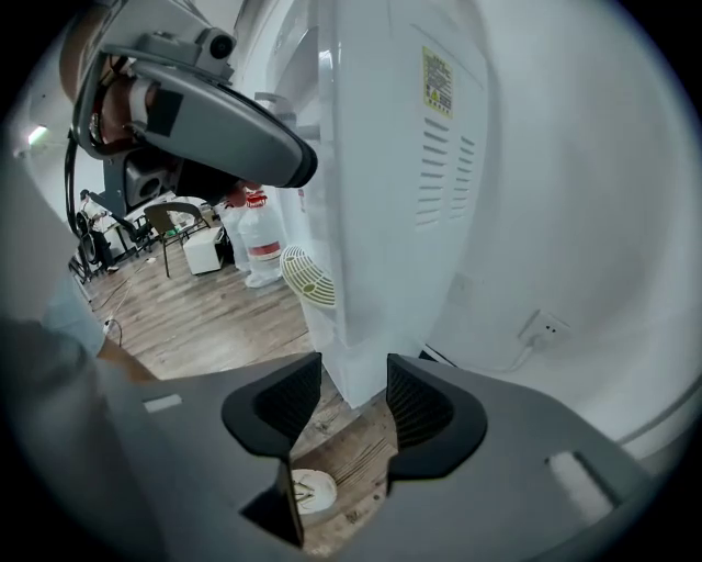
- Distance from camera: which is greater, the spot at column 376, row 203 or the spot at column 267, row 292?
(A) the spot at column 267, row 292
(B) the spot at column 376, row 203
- A
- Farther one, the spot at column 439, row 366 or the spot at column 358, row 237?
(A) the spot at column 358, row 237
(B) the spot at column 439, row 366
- A
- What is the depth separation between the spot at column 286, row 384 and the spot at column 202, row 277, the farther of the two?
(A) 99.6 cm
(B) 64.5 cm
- A
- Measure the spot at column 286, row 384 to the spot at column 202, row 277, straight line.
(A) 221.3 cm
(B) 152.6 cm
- B
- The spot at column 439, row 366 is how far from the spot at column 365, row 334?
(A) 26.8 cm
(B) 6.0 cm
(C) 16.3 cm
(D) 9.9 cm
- C
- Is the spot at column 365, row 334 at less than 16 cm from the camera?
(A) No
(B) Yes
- A
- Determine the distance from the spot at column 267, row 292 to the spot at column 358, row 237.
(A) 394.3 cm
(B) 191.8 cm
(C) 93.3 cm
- C
